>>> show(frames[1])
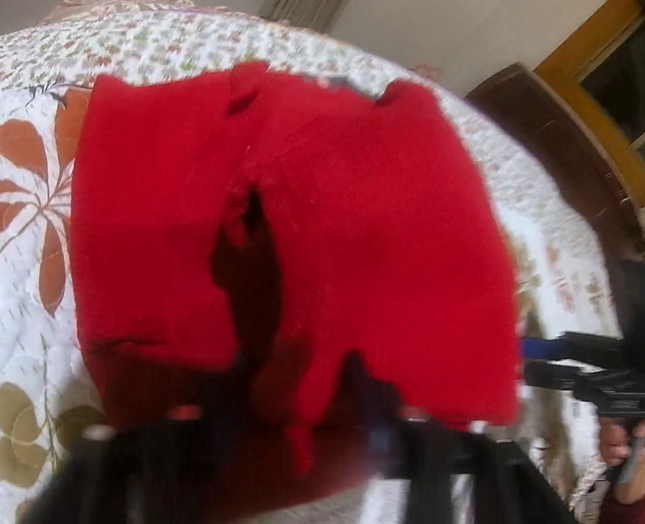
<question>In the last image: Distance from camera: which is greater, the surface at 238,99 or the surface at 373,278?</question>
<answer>the surface at 238,99</answer>
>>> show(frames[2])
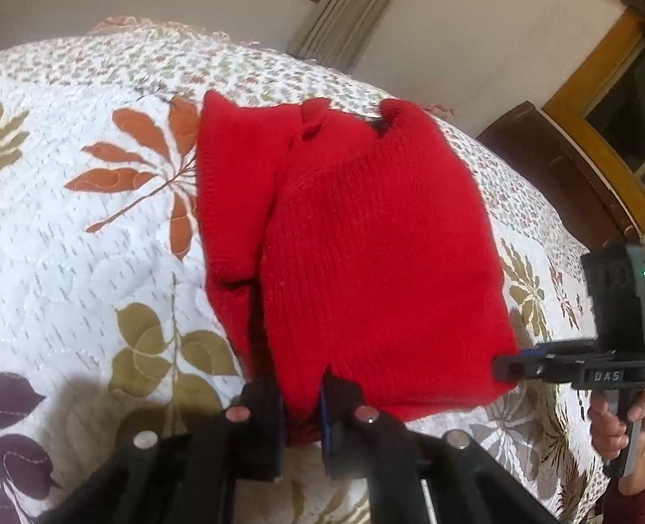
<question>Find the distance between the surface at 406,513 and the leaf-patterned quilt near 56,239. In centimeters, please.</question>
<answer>15.3 centimeters</answer>
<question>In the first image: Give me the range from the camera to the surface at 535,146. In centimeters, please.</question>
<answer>116.5 centimeters</answer>
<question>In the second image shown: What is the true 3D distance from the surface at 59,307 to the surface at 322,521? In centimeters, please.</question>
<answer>14.4 centimeters</answer>
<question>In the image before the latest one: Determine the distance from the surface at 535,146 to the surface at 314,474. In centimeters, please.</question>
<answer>169.5 centimeters</answer>
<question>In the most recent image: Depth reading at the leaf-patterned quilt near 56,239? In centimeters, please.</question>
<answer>9.1 centimeters</answer>
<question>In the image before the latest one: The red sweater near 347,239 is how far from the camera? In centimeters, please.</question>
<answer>11.3 centimeters</answer>
